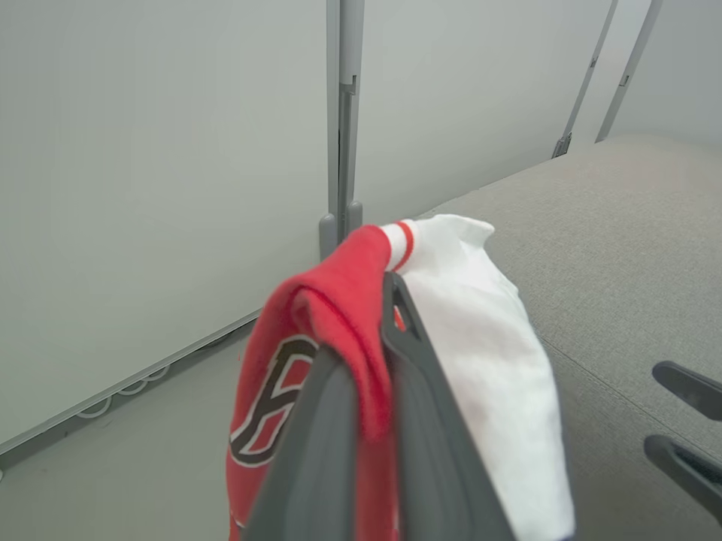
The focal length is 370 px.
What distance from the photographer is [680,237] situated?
1.643 ft

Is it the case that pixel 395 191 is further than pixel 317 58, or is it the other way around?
pixel 395 191

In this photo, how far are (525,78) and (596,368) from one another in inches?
36.12

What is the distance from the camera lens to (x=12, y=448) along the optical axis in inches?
24.44

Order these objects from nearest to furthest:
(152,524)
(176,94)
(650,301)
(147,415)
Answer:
(650,301)
(176,94)
(152,524)
(147,415)

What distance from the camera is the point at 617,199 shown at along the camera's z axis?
586 mm

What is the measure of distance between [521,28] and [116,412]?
3.977 feet

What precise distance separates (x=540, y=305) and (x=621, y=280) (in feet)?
0.375

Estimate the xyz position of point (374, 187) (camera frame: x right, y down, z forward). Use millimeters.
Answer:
(29, -188, 826)

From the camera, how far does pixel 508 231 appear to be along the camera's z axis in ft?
1.697

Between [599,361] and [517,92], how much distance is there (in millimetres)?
894

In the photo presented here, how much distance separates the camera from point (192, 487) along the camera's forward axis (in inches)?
23.10

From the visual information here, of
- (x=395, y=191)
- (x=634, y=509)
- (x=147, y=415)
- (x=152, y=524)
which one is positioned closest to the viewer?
(x=634, y=509)

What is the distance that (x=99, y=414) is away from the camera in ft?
2.200

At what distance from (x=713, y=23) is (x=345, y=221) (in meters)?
1.178

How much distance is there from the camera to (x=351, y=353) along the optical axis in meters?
0.077

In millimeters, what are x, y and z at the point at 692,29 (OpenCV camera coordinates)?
(960, -701, 941)

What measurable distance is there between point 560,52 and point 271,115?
37.74 inches

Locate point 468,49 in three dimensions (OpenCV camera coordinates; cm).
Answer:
(23.7, -49.3, 78.2)

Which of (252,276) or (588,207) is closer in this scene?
(588,207)

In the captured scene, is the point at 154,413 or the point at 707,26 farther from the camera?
the point at 707,26

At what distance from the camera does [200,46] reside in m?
0.462

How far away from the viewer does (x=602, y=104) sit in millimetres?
1240
